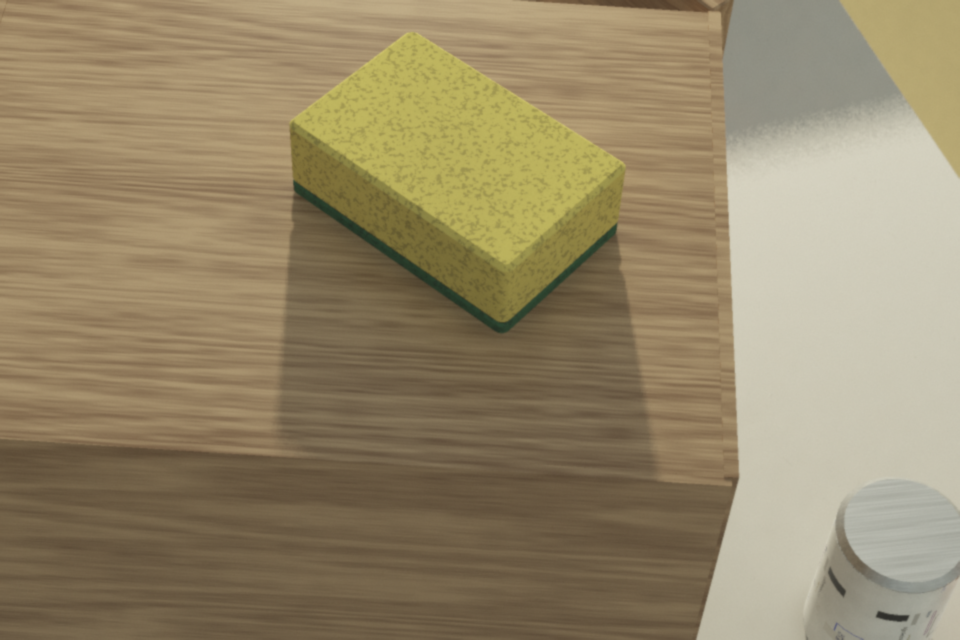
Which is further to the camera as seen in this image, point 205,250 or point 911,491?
point 911,491

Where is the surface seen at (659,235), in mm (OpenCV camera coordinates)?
(71, -34, 729)

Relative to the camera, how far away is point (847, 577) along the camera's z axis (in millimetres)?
1002

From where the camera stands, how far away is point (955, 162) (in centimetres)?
238.0

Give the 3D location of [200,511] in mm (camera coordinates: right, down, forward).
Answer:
(-105, 72, 689)

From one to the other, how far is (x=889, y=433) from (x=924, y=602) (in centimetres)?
20.1

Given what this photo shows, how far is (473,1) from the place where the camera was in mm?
810

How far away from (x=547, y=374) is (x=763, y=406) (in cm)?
52.7

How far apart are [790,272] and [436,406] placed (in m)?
0.630

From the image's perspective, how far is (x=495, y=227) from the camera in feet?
2.219

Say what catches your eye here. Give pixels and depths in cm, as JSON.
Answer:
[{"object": "sponge", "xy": [456, 179], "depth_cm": 69.0}]

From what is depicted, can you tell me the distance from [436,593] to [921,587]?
1.184ft

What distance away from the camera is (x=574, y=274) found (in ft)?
2.346

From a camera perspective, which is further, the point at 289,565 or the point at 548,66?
the point at 548,66

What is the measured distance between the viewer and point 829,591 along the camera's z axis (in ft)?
3.373

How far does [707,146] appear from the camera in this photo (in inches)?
29.93

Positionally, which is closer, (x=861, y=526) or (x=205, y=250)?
(x=205, y=250)

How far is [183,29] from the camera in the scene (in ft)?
2.600
